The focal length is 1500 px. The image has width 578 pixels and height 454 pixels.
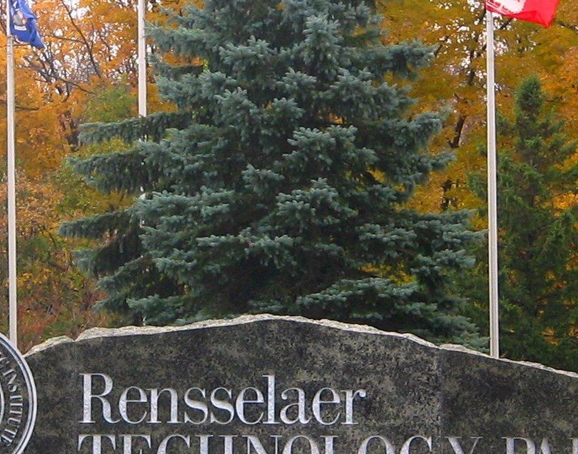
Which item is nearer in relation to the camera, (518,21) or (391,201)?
(391,201)

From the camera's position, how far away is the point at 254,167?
20398mm

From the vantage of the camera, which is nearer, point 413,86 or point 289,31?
point 289,31

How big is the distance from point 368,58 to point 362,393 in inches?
365

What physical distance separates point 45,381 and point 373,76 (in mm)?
9549

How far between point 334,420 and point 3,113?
29353 mm

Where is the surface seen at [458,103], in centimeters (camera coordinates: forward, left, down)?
(3370, -383, -277)

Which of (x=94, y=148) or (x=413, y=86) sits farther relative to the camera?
(x=94, y=148)

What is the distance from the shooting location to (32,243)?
41.3 meters

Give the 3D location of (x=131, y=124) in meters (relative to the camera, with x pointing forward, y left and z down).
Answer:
(23.90, 2.50, -1.63)

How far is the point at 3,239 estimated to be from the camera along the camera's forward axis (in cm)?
3997

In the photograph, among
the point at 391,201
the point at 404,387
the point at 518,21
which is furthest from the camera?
the point at 518,21

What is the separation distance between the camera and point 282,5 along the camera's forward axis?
21429 millimetres

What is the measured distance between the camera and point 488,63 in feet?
71.1

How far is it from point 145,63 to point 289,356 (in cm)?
1540

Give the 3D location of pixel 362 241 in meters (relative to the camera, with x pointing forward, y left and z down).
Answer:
(20.40, -1.00, 0.20)

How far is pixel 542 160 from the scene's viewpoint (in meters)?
29.6

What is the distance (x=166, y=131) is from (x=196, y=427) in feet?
35.1

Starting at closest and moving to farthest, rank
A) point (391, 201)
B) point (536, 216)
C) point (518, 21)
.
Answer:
point (391, 201), point (536, 216), point (518, 21)

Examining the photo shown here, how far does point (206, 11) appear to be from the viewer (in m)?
22.3

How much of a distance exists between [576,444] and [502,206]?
16.0m

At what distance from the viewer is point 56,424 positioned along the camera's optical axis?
42.9ft

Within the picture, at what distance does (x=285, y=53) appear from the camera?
20889 mm
